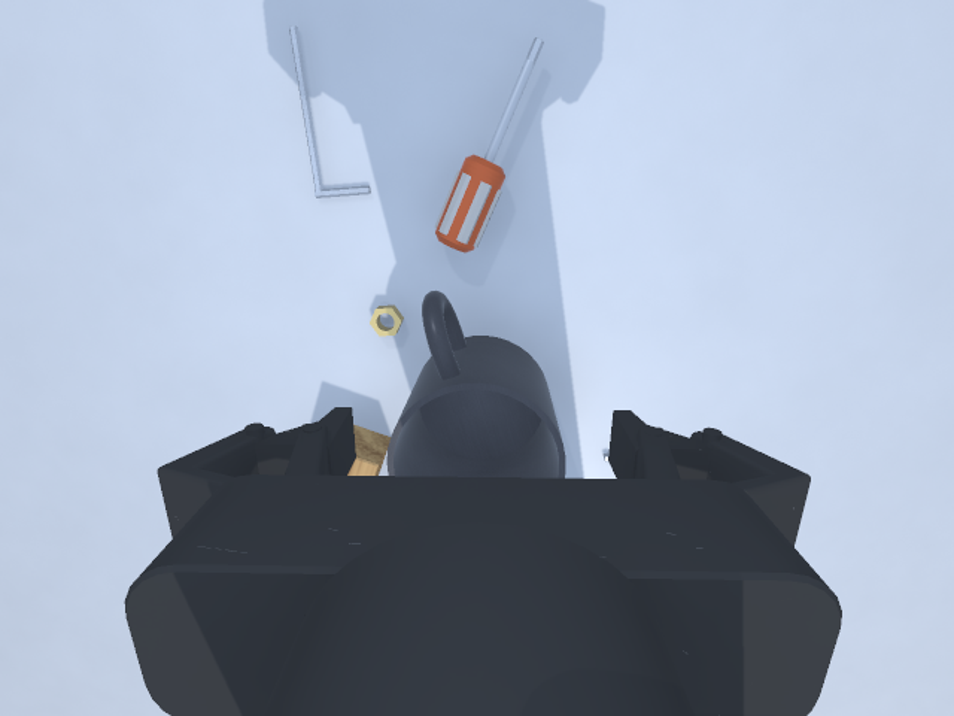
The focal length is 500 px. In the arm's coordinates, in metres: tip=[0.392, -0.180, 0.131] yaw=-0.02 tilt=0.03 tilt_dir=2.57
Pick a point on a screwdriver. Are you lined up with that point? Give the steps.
Screwdriver: pixel (480, 178)
Spot straight below the gripper: (490, 323)
Error right in the picture ≈ -0.006 m
Error up in the picture ≈ 0.079 m
Picture right, in the arm's axes = (cos(yaw), sin(yaw)) = (cos(-0.02), sin(-0.02)) = (1.000, -0.020)
Picture up, in the arm's axes = (-sin(yaw), cos(yaw)) = (0.020, 1.000)
Move = error right × picture right + error up × picture up = -0.006 × (1.000, -0.020) + 0.079 × (0.020, 1.000) = (-0.004, 0.079) m
Target = tip + move = (0.392, -0.180) + (-0.004, 0.079) = (0.388, -0.101) m
Distance to move = √((-0.004)² + 0.079²) = 0.079 m
Lined up (within 0.02 m)? 0.079 ≥ 0.02, so no
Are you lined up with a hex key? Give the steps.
Hex key: pixel (310, 129)
Spot straight below the gripper: (490, 323)
Error right in the picture ≈ -0.094 m
Error up in the picture ≈ 0.103 m
Picture right, in the arm's axes = (cos(yaw), sin(yaw)) = (cos(-0.02), sin(-0.02)) = (1.000, -0.020)
Picture up, in the arm's axes = (-sin(yaw), cos(yaw)) = (0.020, 1.000)
Move = error right × picture right + error up × picture up = -0.094 × (1.000, -0.020) + 0.103 × (0.020, 1.000) = (-0.092, 0.105) m
Target = tip + move = (0.392, -0.180) + (-0.092, 0.105) = (0.300, -0.075) m
Distance to move = √((-0.092)² + 0.105²) = 0.140 m
Lined up (within 0.02 m)? 0.140 ≥ 0.02, so no
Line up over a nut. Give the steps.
Nut: pixel (380, 325)
Spot straight below the gripper: (490, 323)
Error right in the picture ≈ -0.063 m
Error up in the picture ≈ -0.001 m
Picture right, in the arm's axes = (cos(yaw), sin(yaw)) = (cos(-0.02), sin(-0.02)) = (1.000, -0.020)
Picture up, in the arm's axes = (-sin(yaw), cos(yaw)) = (0.020, 1.000)
Move = error right × picture right + error up × picture up = -0.063 × (1.000, -0.020) + (-0.001) × (0.020, 1.000) = (-0.063, 0.000) m
Target = tip + move = (0.392, -0.180) + (-0.063, 0.000) = (0.329, -0.180) m
Distance to move = √((-0.063)² + 0.000²) = 0.063 m
Already lined up (within 0.02 m)? 0.063 ≥ 0.02, so no
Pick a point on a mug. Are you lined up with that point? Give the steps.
Mug: pixel (476, 416)
Spot straight below the gripper: (490, 323)
Error right in the picture ≈ -0.007 m
Error up in the picture ≈ -0.057 m
Picture right, in the arm's axes = (cos(yaw), sin(yaw)) = (cos(-0.02), sin(-0.02)) = (1.000, -0.020)
Picture up, in the arm's axes = (-sin(yaw), cos(yaw)) = (0.020, 1.000)
Move = error right × picture right + error up × picture up = -0.007 × (1.000, -0.020) + (-0.057) × (0.020, 1.000) = (-0.008, -0.057) m
Target = tip + move = (0.392, -0.180) + (-0.008, -0.057) = (0.384, -0.237) m
Distance to move = √((-0.008)² + (-0.057)²) = 0.058 m
Lined up (within 0.02 m)? 0.058 ≥ 0.02, so no
